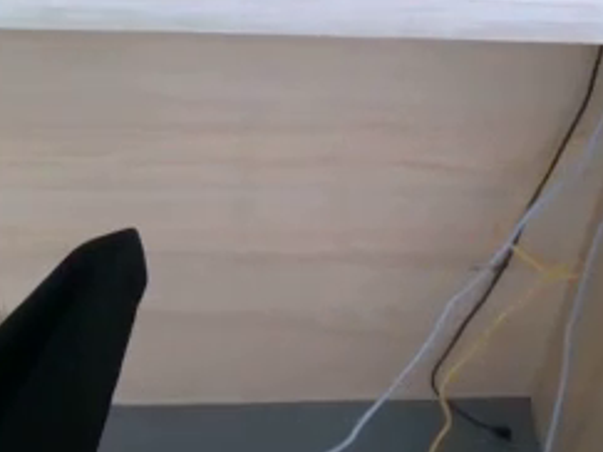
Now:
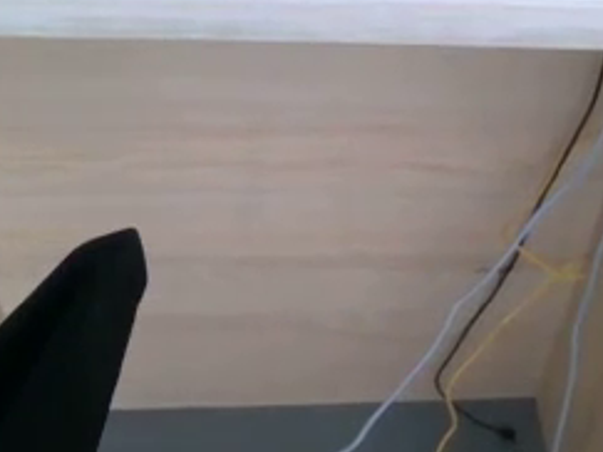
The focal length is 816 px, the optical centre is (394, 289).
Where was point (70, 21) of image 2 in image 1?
[38, 11]
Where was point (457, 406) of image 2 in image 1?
[451, 404]
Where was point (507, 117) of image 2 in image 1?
[500, 116]
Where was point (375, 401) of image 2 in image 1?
[369, 398]
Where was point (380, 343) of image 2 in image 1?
[375, 341]
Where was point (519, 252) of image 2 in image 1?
[513, 250]
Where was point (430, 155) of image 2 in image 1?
[424, 153]
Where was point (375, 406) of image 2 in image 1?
[369, 403]
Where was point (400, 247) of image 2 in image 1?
[395, 244]
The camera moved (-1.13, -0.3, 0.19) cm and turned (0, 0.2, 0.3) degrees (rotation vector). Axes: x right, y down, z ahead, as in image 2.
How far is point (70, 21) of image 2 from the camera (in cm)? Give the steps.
Same point in image 1: (38, 11)
Lens distortion: small
Corrected for the turn = (38, 11) rotated by (0, -0.2, -0.3) degrees = (33, 12)
Parallax in x = 33 − 70 = -37 px
Pixels from centre = 33 − 394 = -361 px
Depth = (focal length × move right − pixels from centre × move ahead) ÷ parallax = (816 × (-1.13) − (-361) × 0.19) ÷ (-37) = (-922.08 − (-68.59)) ÷ (-37) = -853.49 ÷ (-37) = 23.1 cm
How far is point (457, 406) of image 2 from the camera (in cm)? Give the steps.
Same point in image 1: (451, 404)
Lens distortion: small
Corrected for the turn = (451, 404) rotated by (0, -0.2, -0.3) degrees = (449, 404)
Parallax in x = 449 − 457 = -8 px, too small to triangulate
Depth by eye ≈ 123.2 cm
